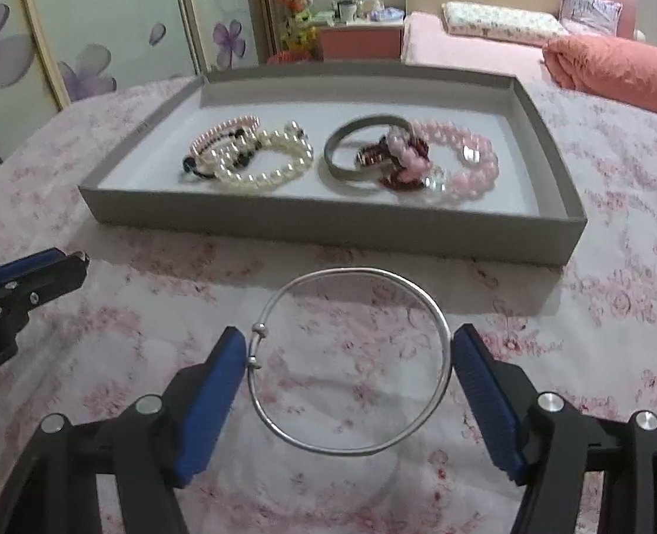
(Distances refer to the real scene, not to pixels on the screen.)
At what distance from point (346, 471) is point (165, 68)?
157.6cm

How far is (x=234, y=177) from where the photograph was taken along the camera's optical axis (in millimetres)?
239

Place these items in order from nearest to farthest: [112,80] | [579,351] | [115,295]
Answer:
[579,351] < [115,295] < [112,80]

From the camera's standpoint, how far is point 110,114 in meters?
0.407

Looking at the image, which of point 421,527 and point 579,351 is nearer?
point 421,527

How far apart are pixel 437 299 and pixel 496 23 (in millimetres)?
1802

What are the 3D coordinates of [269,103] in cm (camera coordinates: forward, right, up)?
(33.3, -6.1, 16.2)

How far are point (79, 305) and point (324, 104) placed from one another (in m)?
0.269

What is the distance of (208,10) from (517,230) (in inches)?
71.37

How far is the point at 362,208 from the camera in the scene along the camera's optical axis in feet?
0.558

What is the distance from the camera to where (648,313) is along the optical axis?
0.463ft

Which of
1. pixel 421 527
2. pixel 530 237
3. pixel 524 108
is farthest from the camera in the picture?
pixel 524 108

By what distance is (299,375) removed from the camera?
153mm

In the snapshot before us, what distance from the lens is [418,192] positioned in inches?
8.64

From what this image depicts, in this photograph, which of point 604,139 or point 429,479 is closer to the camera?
point 429,479

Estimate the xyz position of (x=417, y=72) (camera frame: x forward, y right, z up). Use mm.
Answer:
(296, 81, 181)

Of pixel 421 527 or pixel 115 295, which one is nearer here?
pixel 421 527

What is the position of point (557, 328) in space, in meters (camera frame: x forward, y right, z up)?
(0.149, 0.110, -0.032)

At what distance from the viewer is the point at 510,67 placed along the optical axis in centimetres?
111.6

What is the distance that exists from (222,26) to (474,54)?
1.239 metres

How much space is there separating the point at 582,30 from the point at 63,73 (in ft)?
7.712

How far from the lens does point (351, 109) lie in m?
0.304

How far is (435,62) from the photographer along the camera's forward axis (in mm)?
1171
